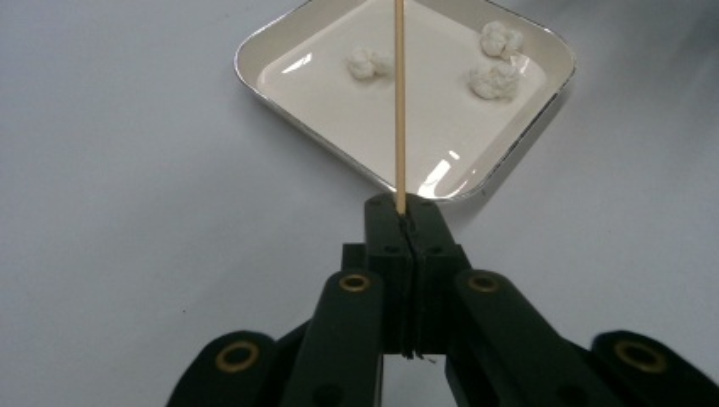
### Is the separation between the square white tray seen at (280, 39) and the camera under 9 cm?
no

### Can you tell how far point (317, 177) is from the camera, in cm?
Looks like 18.1 cm.

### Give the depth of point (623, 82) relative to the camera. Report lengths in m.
Depth: 0.223 m.

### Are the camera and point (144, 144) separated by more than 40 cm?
no

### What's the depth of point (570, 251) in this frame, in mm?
About 165 mm from the camera.

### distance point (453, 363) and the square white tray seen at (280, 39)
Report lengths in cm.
It comes to 20.4 cm.

